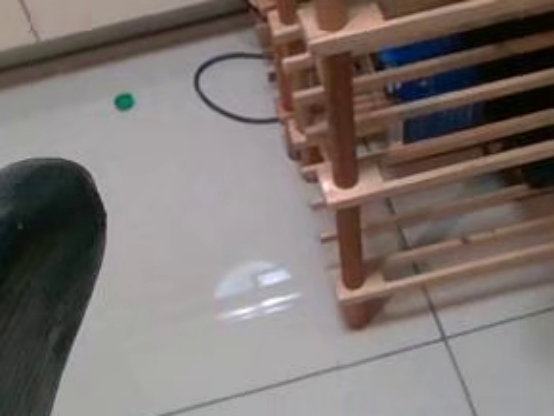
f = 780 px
- Quick one: the surface at (346, 411) nearer the lens than the surface at (176, 60)?
- Yes.
- Estimate, in the real 3D scene, the distance from the surface at (308, 229) to the surface at (346, 411). Reply in plain English.
- Looks like 210 mm.
- distance from camera to the surface at (308, 229)? Reply in plain English.
- 919 mm.
- The surface at (365, 10) is how far from the camera? Reply in plain English.
- I'd say 523 mm.
- Give the depth of the surface at (277, 168) relative to the camera. Reply in plain English.
- Maybe 964 mm.
